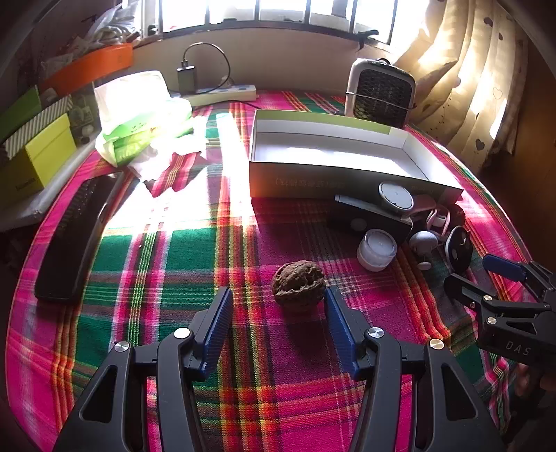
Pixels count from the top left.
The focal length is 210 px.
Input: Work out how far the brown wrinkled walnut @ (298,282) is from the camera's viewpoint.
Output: 11cm, roughly.
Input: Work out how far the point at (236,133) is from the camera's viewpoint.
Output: 27cm, roughly.
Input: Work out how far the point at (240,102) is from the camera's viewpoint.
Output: 38cm, roughly.
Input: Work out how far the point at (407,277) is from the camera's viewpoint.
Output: 14cm, roughly.
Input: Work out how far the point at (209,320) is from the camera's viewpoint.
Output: 8cm, roughly.
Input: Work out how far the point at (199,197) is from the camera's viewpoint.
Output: 18cm, roughly.
